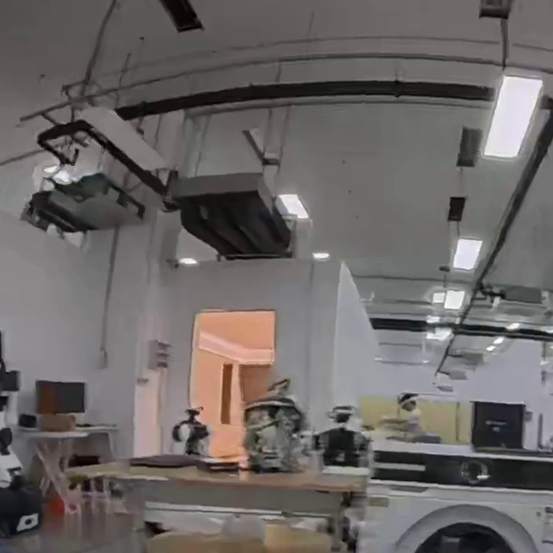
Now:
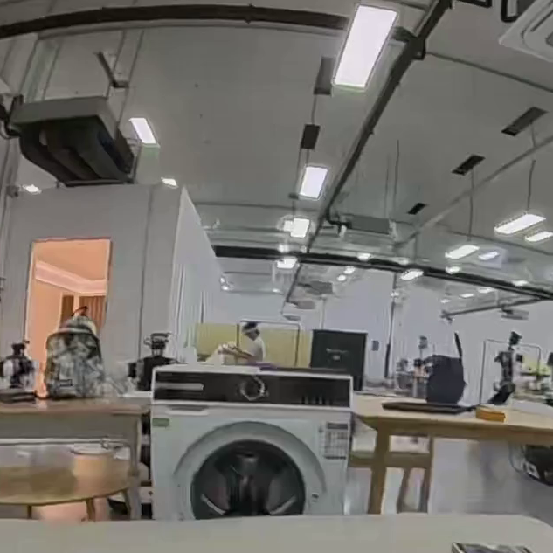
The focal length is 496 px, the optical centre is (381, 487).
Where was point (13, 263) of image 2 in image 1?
[177, 331]
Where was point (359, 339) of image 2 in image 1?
[517, 410]
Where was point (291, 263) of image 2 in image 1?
[444, 334]
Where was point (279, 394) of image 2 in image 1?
[498, 477]
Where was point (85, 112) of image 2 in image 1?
[243, 187]
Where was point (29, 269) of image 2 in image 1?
[192, 337]
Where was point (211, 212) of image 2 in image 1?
[367, 285]
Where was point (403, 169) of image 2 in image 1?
[549, 237]
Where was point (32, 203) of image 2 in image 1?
[194, 275]
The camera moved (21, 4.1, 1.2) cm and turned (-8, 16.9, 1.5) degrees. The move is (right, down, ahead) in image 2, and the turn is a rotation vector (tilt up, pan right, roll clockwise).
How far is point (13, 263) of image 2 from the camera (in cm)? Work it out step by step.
Match in image 1: (177, 331)
Lens distortion: too large to triangulate
Depth ≈ 475.0 cm
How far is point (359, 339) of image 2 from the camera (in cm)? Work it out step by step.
Match in image 1: (517, 410)
Lens distortion: small
Without the rotation = (517, 410) rotated by (8, -16.9, -1.5) degrees = (366, 339)
Shift in x = 366 - 359 = 7 px, too small to triangulate
Depth ≈ 789.9 cm
